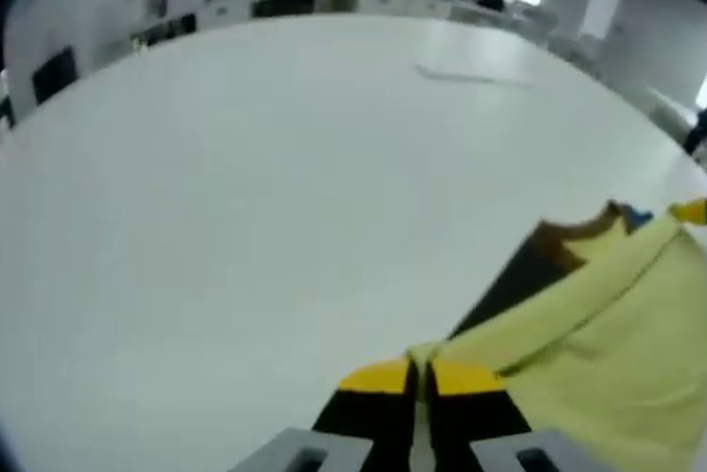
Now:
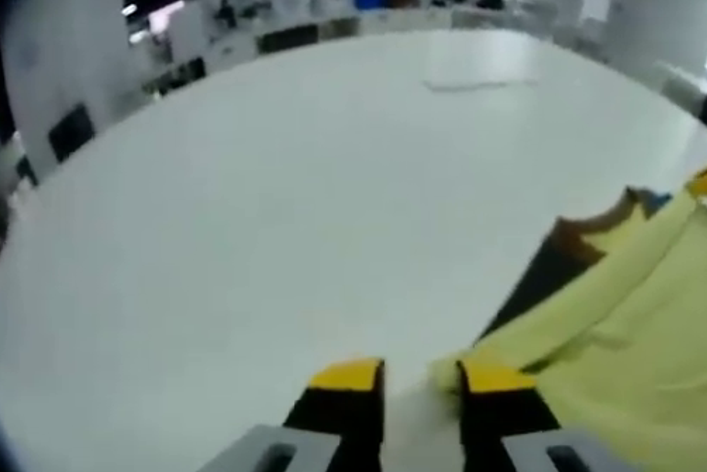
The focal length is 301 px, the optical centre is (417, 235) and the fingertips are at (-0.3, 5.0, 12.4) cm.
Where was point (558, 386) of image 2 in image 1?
[529, 390]
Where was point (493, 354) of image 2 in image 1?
[467, 355]
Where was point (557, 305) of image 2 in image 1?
[534, 309]
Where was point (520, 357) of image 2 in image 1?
[495, 359]
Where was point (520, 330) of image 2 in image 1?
[497, 330]
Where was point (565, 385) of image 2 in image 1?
[536, 389]
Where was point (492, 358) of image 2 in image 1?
[465, 359]
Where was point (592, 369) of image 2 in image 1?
[564, 376]
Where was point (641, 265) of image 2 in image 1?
[619, 279]
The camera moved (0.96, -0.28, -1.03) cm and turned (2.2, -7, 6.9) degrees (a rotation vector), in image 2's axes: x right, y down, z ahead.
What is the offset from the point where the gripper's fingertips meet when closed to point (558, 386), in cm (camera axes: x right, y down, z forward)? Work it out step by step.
Match in image 1: (529, 390)
Lens distortion: too large to triangulate
Estimated depth ≈ 13.0 cm
Right of the camera ≈ 7.4 cm
Down from the camera ≈ 7.9 cm
From the fingertips = (right, down, depth) - fingertips = (7.4, 7.9, 13.0) - (-0.3, 5.0, 12.4) = (7.7, 2.9, 0.6) cm
Between the fingers? no
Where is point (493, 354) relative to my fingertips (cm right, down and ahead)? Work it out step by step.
Match in image 1: (467, 355)
Lens distortion: small
Corrected for the turn = (467, 355) rotated by (-2.2, 7, -6.9) degrees = (523, 363)
Disparity in x = 523 - 493 = 30 px
Pixels from centre = 523 - 417 = 106 px
Depth = (focal length × move right - pixels from centre × move ahead) / disparity = (301 × 0.96 - 106 × (-1.03)) / 30 = (288.96 - (-109.18)) / 30 = 398.14 / 30 = 13.3 cm
Right of the camera ≈ 3.7 cm
Down from the camera ≈ 5.7 cm
From the fingertips = (right, down, depth) - fingertips = (3.7, 5.7, 13.3) - (-0.3, 5.0, 12.4) = (4.0, 0.7, 0.9) cm
Between the fingers? maybe
